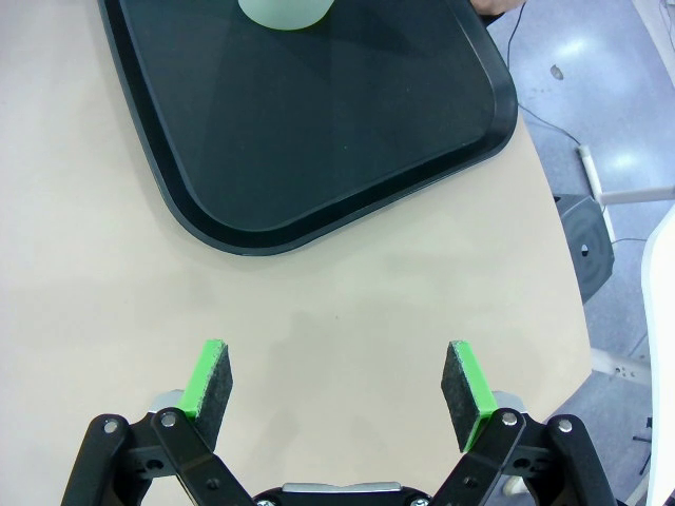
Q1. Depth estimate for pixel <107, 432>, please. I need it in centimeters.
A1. Looks like 7.7 centimeters.

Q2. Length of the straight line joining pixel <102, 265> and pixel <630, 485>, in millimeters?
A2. Straight line: 2950 millimeters.

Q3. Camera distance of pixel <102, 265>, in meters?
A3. 0.203 meters or so.

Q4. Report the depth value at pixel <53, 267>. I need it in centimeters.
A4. Roughly 19.3 centimeters from the viewpoint.

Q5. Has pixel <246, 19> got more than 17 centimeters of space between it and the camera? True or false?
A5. True.

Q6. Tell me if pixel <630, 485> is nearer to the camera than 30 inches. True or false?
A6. False.

